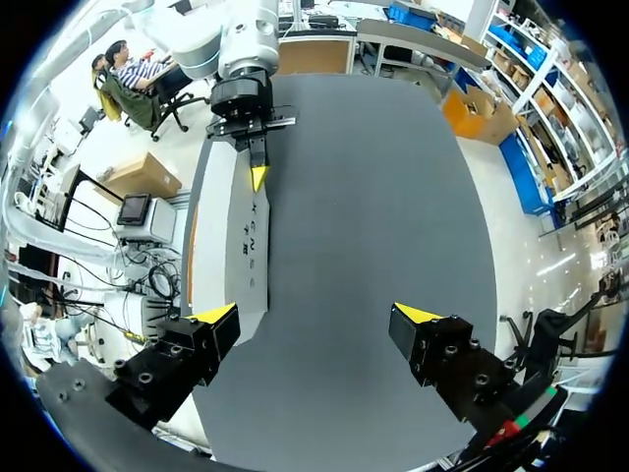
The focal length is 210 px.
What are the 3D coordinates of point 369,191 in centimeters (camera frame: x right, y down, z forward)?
(10.5, -9.1, 40.1)

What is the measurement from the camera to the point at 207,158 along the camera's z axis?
0.427m

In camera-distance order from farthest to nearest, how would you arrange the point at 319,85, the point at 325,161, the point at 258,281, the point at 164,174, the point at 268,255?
the point at 164,174
the point at 319,85
the point at 325,161
the point at 268,255
the point at 258,281

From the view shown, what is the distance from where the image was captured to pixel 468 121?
124.3cm

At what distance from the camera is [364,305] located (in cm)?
34.2

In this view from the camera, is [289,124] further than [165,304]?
No

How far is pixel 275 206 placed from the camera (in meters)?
0.391

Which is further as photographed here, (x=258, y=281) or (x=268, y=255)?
(x=268, y=255)

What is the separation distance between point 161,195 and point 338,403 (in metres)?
1.495

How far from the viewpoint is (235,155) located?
214 mm

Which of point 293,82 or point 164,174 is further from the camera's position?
point 164,174

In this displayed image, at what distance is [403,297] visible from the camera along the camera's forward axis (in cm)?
34.5

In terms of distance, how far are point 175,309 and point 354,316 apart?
1.092m

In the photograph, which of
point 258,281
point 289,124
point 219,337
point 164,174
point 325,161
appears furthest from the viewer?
point 164,174

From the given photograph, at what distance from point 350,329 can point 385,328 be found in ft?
0.214

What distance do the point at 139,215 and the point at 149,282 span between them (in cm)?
40.8

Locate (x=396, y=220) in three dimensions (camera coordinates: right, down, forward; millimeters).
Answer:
(156, -31, 384)

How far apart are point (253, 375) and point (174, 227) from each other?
1.123m

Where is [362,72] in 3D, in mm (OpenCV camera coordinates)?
(475, -1721, 1629)

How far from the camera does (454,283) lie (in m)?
0.350

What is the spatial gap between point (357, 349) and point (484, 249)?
1.204ft

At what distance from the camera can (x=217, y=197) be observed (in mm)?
189

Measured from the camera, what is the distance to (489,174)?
131.9 centimetres
